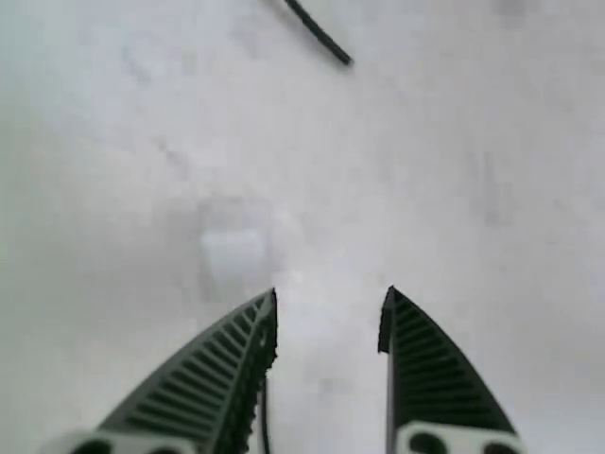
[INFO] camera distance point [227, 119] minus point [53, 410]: -4.9 cm
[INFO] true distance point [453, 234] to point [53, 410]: 19.5 cm
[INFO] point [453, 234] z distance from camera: 16.4 cm
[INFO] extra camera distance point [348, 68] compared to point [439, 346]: 4.4 cm
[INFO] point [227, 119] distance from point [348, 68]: 4.5 cm
